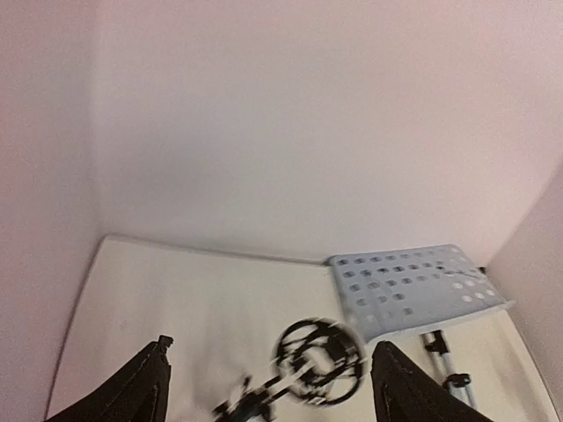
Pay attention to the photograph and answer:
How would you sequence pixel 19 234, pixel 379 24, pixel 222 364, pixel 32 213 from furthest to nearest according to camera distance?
pixel 222 364 → pixel 379 24 → pixel 32 213 → pixel 19 234

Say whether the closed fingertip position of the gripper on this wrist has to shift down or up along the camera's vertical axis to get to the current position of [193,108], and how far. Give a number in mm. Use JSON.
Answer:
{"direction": "up", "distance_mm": 203}

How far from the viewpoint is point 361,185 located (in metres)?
0.580

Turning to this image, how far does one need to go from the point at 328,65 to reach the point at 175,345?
52.0 centimetres

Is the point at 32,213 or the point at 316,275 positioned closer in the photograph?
the point at 32,213

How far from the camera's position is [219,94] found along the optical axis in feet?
1.419

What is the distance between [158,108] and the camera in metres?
0.424

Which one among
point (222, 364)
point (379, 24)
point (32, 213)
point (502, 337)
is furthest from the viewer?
point (502, 337)

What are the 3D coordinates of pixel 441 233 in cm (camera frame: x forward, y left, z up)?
(71.3, -44.9, -7.3)

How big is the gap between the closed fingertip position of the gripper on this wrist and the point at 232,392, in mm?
400

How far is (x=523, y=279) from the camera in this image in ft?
2.187

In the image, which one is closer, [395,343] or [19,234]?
[19,234]

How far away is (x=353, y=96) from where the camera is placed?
469 mm

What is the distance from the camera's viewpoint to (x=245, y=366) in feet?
1.478

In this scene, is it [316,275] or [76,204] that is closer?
[76,204]

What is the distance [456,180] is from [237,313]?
1.853 feet

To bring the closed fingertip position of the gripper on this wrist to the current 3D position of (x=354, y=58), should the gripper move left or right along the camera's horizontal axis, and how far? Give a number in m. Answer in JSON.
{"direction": "right", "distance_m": 0.130}

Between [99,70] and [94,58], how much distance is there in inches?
0.84

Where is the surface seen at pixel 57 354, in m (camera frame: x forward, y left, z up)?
(0.356, 0.349, -0.241)

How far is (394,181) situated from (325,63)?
0.938 ft

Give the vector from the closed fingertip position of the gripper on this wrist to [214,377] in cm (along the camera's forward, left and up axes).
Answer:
(32.6, 9.4, -22.2)

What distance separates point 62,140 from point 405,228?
0.726m

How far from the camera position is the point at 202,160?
49.5 cm

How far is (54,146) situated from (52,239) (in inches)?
5.80

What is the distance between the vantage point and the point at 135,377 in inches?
2.65

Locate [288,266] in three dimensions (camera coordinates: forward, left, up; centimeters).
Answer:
(66.8, -3.6, -13.8)

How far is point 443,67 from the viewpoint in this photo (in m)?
0.435
